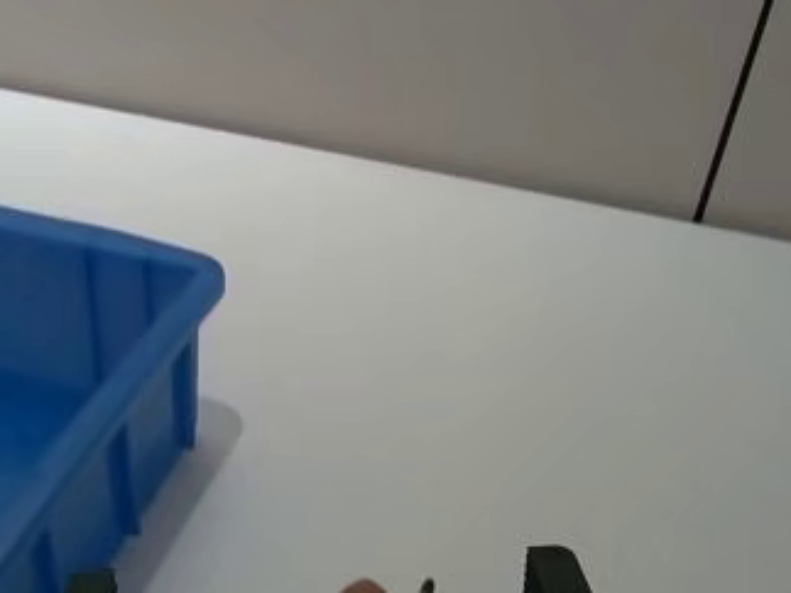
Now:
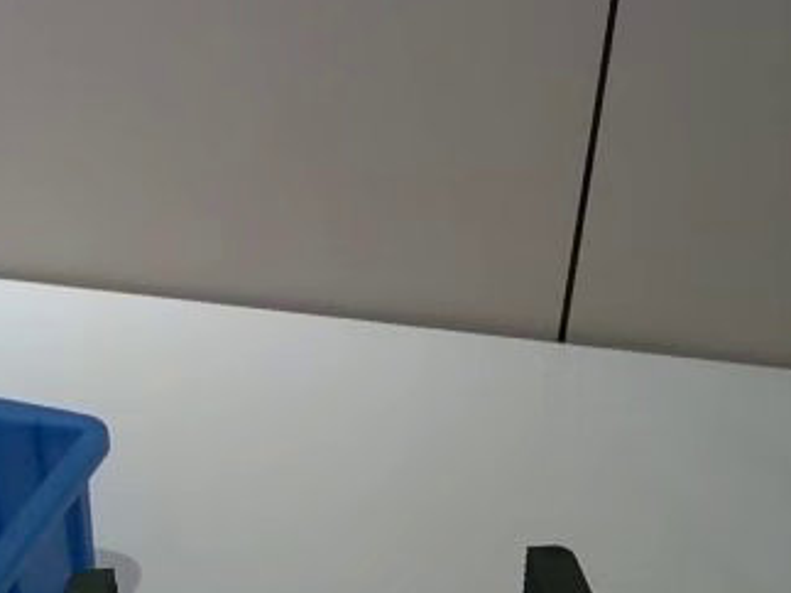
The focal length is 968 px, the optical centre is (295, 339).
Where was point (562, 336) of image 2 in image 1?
[700, 215]
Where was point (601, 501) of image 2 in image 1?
[737, 398]
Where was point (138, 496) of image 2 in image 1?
[241, 346]
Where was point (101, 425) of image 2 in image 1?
[216, 266]
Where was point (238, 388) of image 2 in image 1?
[350, 243]
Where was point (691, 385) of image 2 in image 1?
out of view
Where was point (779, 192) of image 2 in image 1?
out of view
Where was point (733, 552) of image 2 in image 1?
out of view
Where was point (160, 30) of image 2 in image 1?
out of view
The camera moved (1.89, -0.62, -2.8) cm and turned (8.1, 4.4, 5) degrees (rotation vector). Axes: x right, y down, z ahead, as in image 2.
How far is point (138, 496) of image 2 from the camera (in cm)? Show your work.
Same point in image 1: (241, 346)
Lens distortion: small
Without the rotation = (241, 346) rotated by (-8.1, -4.4, -5) degrees = (172, 492)
Parallax in x = 172 - 138 = 34 px
Pixels from centre = 172 - 295 = -123 px
Depth = (focal length * move right - pixels from centre * move ahead) / parallax = (968 * 1.89 - (-123) * (-2.8)) / 34 = (1829.52 - 344.4) / 34 = 1485.12 / 34 = 43.7 cm
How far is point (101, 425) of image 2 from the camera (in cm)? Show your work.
Same point in image 1: (216, 266)
Lens distortion: small
Without the rotation = (216, 266) rotated by (-8.1, -4.4, -5) degrees = (140, 413)
Parallax in x = 140 - 101 = 39 px
Pixels from centre = 140 - 295 = -155 px
Depth = (focal length * move right - pixels from centre * move ahead) / parallax = (968 * 1.89 - (-155) * (-2.8)) / 39 = (1829.52 - 434) / 39 = 1395.52 / 39 = 35.8 cm
